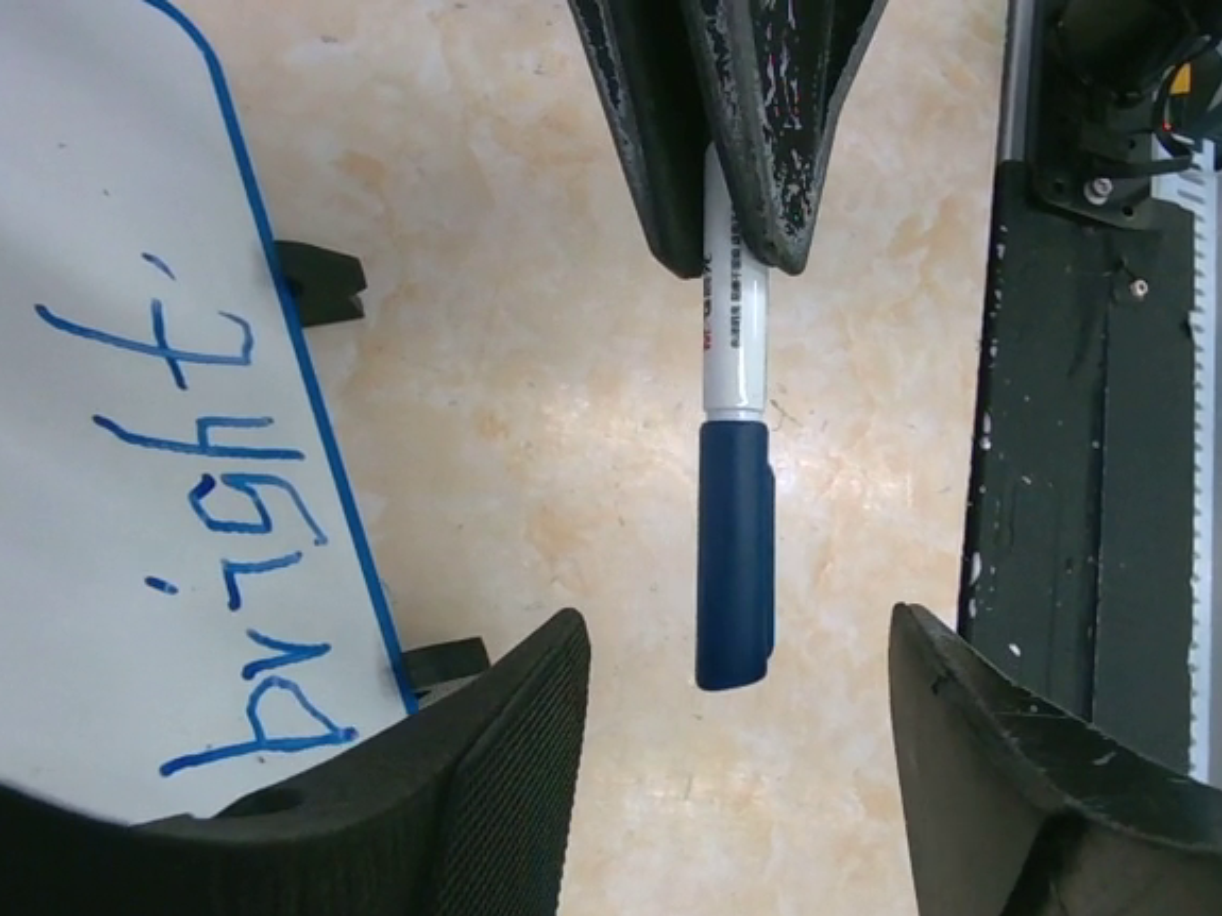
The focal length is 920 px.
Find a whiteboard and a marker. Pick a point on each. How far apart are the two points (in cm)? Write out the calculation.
Whiteboard: pixel (107, 625), depth ≈ 22.1 cm
Marker: pixel (734, 628), depth ≈ 14.4 cm
Offset across the image ≈ 15.3 cm
Depth offset = 22.1 - 14.4 = 7.7 cm
Total distance = √(offset across the image² + depth offset²) = √(15.3² + 7.7²) = 17.1 cm
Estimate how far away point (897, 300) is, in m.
0.425
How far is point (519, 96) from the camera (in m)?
0.387
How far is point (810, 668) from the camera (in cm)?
37.5
